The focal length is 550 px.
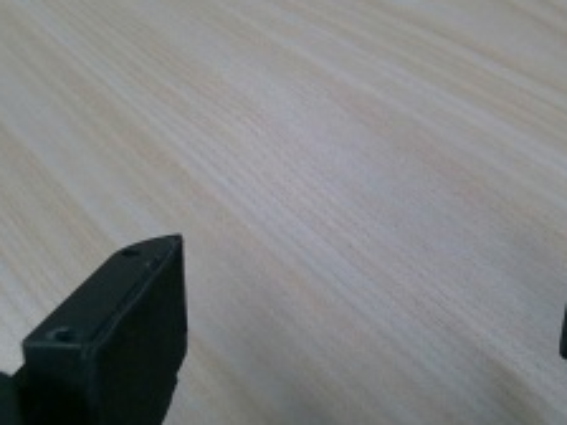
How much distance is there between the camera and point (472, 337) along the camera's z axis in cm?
12.2

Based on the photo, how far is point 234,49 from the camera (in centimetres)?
18.3

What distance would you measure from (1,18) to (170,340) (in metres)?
0.171

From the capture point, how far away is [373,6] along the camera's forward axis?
0.606 ft

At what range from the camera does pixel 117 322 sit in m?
0.069

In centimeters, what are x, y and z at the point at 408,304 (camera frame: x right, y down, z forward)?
(3.0, 2.2, 12.9)

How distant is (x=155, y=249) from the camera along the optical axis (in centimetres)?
8.9

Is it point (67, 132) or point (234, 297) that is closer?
point (234, 297)

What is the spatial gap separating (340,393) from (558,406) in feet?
0.153

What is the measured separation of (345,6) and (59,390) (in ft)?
0.522

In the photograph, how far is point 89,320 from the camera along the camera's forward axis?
0.224ft

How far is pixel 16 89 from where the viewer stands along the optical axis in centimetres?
18.6

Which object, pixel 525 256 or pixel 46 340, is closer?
pixel 46 340

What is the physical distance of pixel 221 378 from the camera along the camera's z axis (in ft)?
0.413

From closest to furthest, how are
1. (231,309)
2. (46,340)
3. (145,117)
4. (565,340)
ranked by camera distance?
(46,340)
(565,340)
(231,309)
(145,117)

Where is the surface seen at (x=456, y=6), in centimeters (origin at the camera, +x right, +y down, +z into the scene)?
(5.8, -6.8, 18.0)

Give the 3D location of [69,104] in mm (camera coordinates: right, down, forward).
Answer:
(-67, -34, 179)

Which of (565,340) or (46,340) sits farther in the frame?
(565,340)

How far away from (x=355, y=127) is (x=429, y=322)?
0.061 meters

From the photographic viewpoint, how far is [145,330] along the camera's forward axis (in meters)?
0.078

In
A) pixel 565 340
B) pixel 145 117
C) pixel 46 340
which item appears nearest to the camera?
pixel 46 340

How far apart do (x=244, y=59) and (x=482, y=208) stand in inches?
3.52

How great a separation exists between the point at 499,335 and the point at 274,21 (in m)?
0.124
